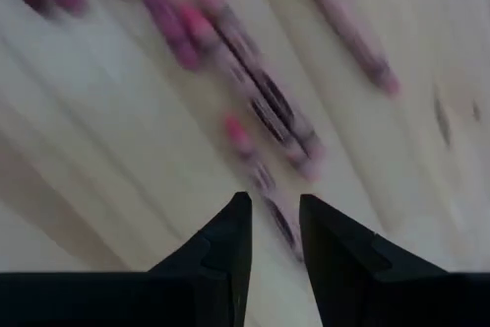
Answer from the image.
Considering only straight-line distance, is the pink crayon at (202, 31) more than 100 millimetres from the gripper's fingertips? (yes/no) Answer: no
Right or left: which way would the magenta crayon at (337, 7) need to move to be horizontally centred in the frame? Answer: left
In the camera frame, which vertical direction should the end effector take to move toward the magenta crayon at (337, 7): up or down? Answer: up
